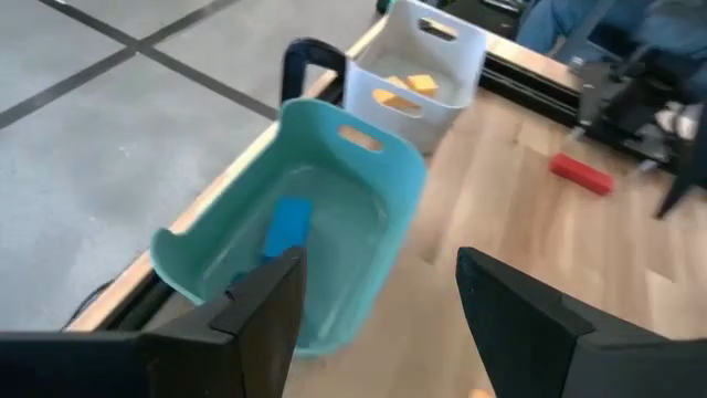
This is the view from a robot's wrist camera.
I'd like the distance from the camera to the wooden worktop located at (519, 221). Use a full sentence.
The distance between the lens and the wooden worktop located at (519, 221) is 16 in.
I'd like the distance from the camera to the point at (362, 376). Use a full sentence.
The distance between the lens and the point at (362, 376) is 11 in.
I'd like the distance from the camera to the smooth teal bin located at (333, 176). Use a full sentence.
The distance between the lens and the smooth teal bin located at (333, 176) is 15 in.
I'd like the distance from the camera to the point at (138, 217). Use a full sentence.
The distance between the lens and the point at (138, 217) is 47 in.
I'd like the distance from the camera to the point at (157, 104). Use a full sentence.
The distance between the lens and the point at (157, 104) is 59 in.
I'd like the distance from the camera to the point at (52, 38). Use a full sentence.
The distance between the lens and the point at (52, 38) is 63 in.
